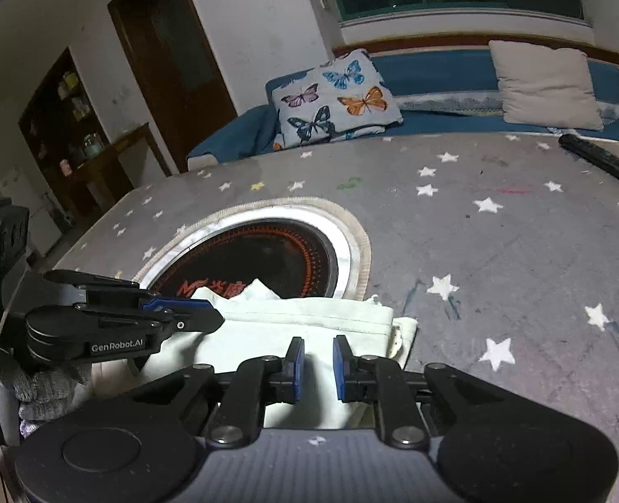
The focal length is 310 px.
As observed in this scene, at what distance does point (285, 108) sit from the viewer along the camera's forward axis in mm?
1524

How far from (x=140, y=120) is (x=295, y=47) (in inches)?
64.67

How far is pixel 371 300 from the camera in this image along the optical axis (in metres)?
0.224

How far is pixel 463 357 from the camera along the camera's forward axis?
16.3 cm

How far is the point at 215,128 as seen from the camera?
229.1 centimetres

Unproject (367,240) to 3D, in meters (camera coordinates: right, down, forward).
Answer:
(0.052, -0.010, 0.279)

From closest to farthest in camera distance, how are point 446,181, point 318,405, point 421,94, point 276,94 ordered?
point 318,405
point 446,181
point 421,94
point 276,94

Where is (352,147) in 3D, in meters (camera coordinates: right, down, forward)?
(0.068, -0.165, 0.467)

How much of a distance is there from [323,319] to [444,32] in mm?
2355

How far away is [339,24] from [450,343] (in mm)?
2490

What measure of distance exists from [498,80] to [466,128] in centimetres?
40.2

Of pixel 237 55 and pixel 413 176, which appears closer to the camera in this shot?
pixel 413 176

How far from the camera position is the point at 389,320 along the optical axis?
5.96 inches

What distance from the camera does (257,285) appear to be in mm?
247

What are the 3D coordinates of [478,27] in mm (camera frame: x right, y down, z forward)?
(1167, -1612, 1503)

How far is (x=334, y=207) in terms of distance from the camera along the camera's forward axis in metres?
0.340

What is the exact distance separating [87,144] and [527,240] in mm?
3278

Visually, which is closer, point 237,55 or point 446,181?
point 446,181

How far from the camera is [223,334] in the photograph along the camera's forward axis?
0.194 metres

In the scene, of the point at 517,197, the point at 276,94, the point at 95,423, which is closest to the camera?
the point at 95,423

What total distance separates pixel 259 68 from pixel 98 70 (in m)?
1.785

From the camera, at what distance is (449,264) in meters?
0.225

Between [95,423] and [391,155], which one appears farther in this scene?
[391,155]
